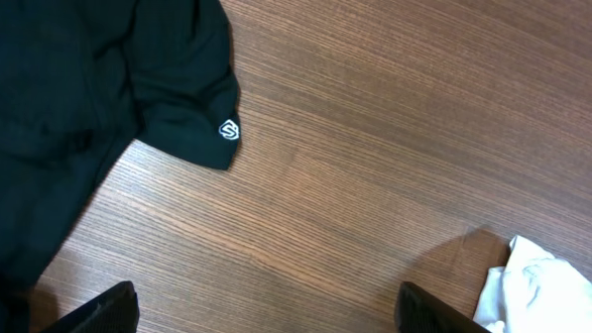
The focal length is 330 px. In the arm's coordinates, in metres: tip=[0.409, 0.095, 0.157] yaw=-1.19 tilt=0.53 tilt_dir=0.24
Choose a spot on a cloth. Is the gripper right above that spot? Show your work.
Cloth: pixel (535, 304)
Going straight down, the gripper lands at: (250, 238)
Offset right in the image ≈ 0.244 m
Offset up in the image ≈ -0.053 m
Image right, in the arm's axes = (cos(yaw), sin(yaw)) = (cos(-1.19), sin(-1.19)) = (0.372, -0.928)
Image up, in the arm's axes = (-sin(yaw), cos(yaw)) = (0.928, 0.372)
Move = offset right · image right + offset up · image up = 0.244 · (0.372, -0.928) + (-0.053) · (0.928, 0.372) = (0.042, -0.246) m
New position = tip + move = (0.409, 0.095) + (0.042, -0.246) = (0.451, -0.151) m
Length of the move = √(0.042² + (-0.246)²) = 0.250 m
Lined up (within 0.02 m)? 0.250 ≥ 0.02, so no
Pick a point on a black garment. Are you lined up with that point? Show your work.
Black garment: pixel (80, 75)
Going straight down, the gripper lands at: (250, 238)
Offset right in the image ≈ -0.122 m
Offset up in the image ≈ 0.117 m
Image right, in the arm's axes = (cos(yaw), sin(yaw)) = (cos(-1.19), sin(-1.19)) = (0.372, -0.928)
Image up, in the arm's axes = (-sin(yaw), cos(yaw)) = (0.928, 0.372)
Move = offset right · image right + offset up · image up = -0.122 · (0.372, -0.928) + 0.117 · (0.928, 0.372) = (0.063, 0.157) m
New position = tip + move = (0.409, 0.095) + (0.063, 0.157) = (0.472, 0.252) m
Length of the move = √(0.063² + 0.157²) = 0.169 m
Lined up (within 0.02 m)? 0.169 ≥ 0.02, so no
